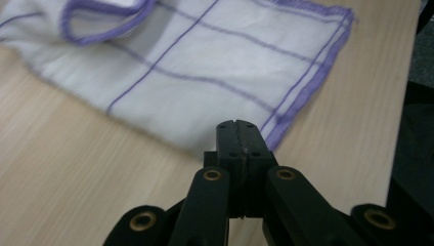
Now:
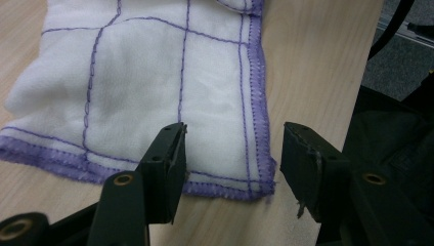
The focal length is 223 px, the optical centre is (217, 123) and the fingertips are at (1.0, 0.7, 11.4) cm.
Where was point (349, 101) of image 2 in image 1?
[396, 99]
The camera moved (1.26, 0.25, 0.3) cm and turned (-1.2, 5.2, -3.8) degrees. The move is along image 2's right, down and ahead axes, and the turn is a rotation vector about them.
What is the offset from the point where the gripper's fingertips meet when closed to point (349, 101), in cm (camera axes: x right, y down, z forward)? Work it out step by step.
Match in image 1: (396, 99)
Lens distortion: small
Without the rotation = (396, 99) rotated by (1.2, -5.2, 3.8) degrees = (366, 107)
Disparity in x = 366 - 349 = 17 px
Pixels from centre = 366 - 217 = 149 px
Depth = (focal length * move right - pixels from centre * move ahead) / disparity = (223 * 1.26 - 149 * 0.3) / 17 = (280.98 - 44.7) / 17 = 236.28 / 17 = 13.9 cm
Right of the camera = (x - centre x) * depth / focal length = (349 - 217) * 13.9 / 223 = 8.2 cm
Down from the camera = (y - centre y) * depth / focal length = (101 - 123) * 13.9 / 223 = -1.4 cm
Offset = (right, down, depth) - fingertips = (8.2, -1.4, 13.9) - (1.0, 0.7, 11.4) = (7.2, -2.1, 2.5) cm
Between the fingers? no
